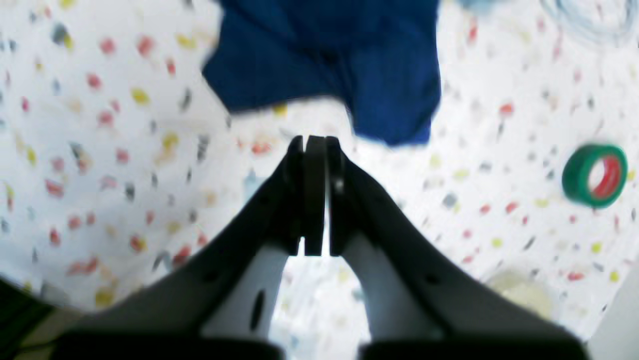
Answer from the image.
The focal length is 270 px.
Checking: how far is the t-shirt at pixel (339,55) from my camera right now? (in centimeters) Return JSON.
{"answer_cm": 19.1}
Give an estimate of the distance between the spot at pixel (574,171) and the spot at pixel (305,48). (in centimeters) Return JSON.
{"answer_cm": 23.9}
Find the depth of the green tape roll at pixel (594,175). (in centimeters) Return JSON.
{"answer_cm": 23.3}
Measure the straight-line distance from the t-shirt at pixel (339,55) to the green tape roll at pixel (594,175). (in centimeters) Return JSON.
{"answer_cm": 24.3}
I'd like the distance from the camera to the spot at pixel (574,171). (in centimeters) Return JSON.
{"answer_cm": 22.4}
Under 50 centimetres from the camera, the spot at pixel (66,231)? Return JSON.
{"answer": true}
